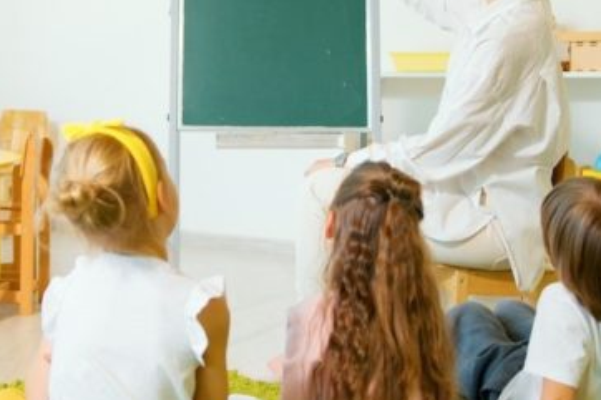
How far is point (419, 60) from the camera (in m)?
5.06
